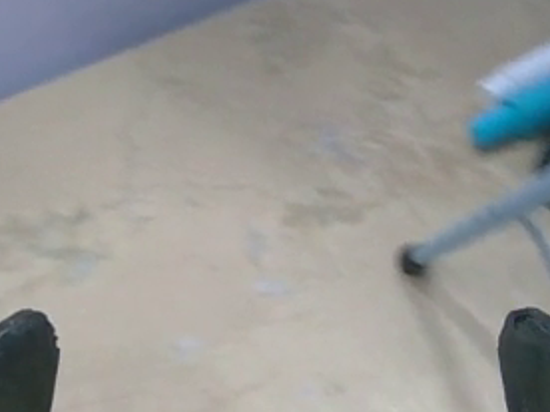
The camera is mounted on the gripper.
depth to point (415, 116): 68.5cm
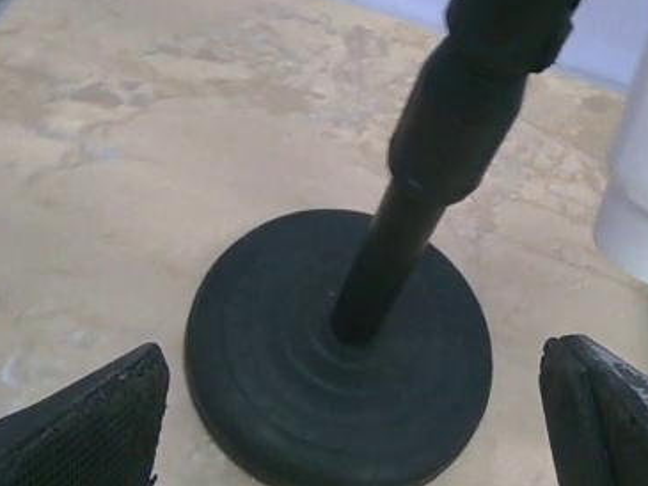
depth to point (116, 401): 12.4cm
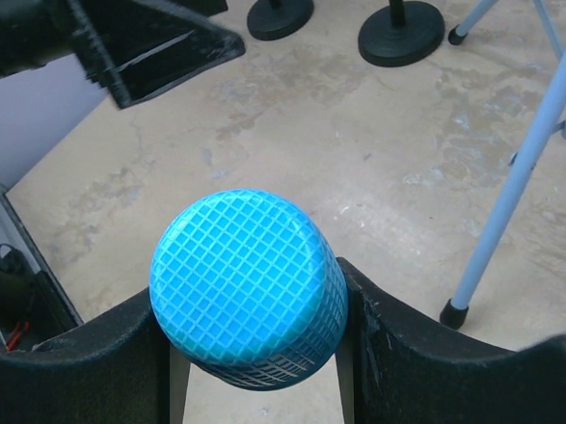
depth to point (45, 115): 70.7cm
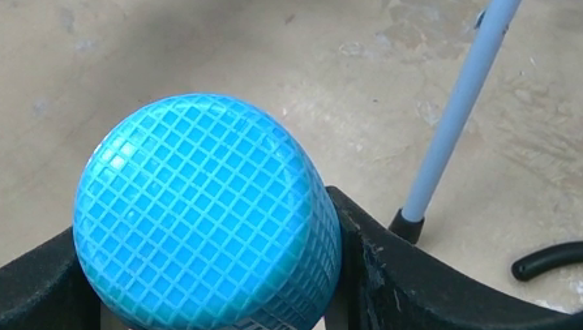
depth to point (68, 112): 47.2cm
